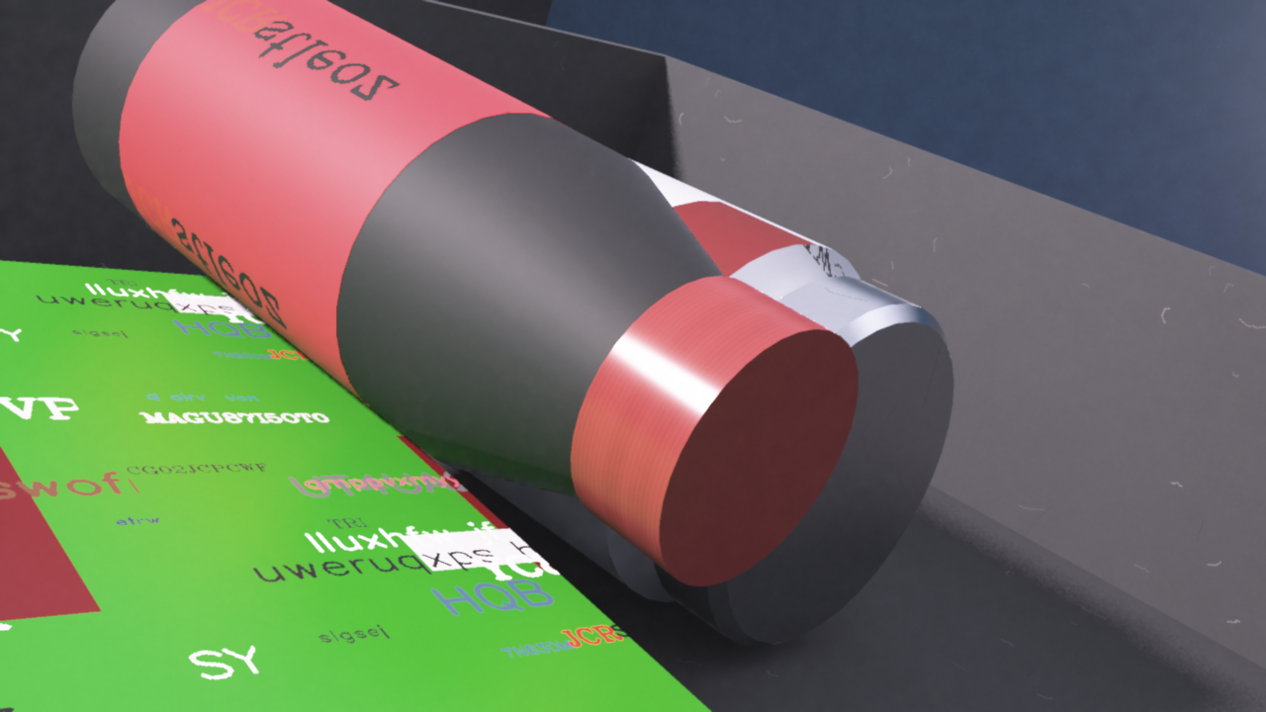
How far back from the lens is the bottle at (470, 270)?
138 mm

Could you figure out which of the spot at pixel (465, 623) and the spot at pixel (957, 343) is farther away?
the spot at pixel (957, 343)

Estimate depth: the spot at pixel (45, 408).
137 mm

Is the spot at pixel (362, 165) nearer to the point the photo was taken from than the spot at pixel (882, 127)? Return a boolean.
true

